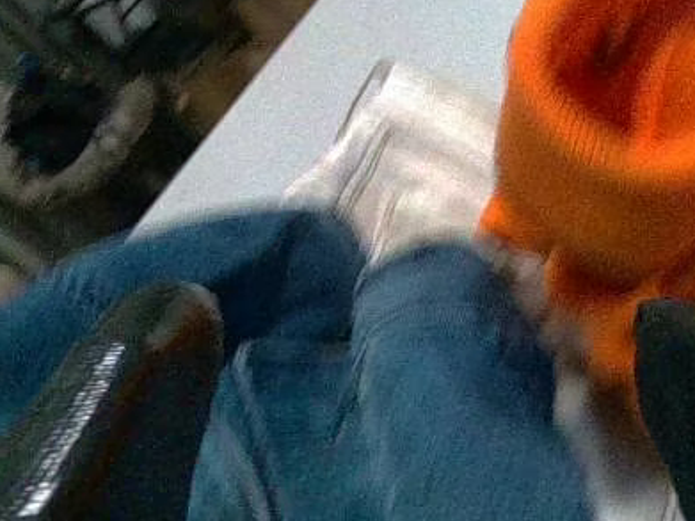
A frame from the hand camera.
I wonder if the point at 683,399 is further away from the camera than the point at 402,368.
No
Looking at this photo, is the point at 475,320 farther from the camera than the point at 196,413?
Yes
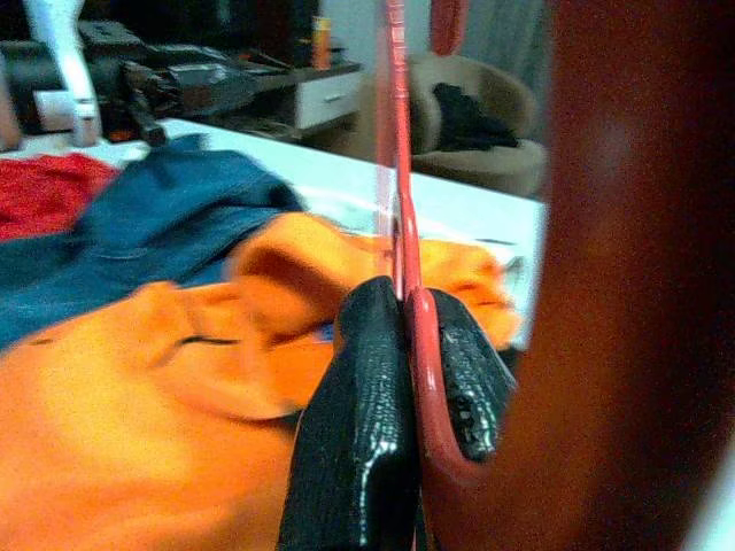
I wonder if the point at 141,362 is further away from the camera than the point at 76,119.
No
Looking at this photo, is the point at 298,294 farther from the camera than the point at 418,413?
Yes
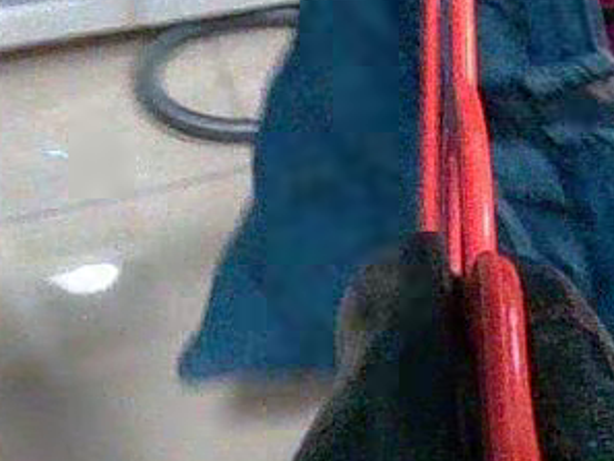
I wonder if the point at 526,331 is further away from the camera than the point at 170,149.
No
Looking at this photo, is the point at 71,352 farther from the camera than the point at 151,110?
No
